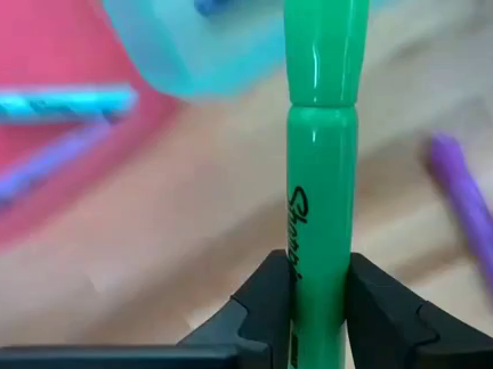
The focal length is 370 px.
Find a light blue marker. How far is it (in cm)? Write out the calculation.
Location: (19, 104)
Endpoints: (47, 88), (48, 121)
Span in the image = √((48 - 47)² + (121 - 88)²) = 33 px
Real span ≈ 2.1 cm
Distance = focal length × real span / span in the image = 370 × 2.1 / 33 = 23.5 cm
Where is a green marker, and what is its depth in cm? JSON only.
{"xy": [324, 22], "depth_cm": 7.6}
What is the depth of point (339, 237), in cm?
8.9
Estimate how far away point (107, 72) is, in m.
0.235
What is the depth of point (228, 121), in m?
0.231
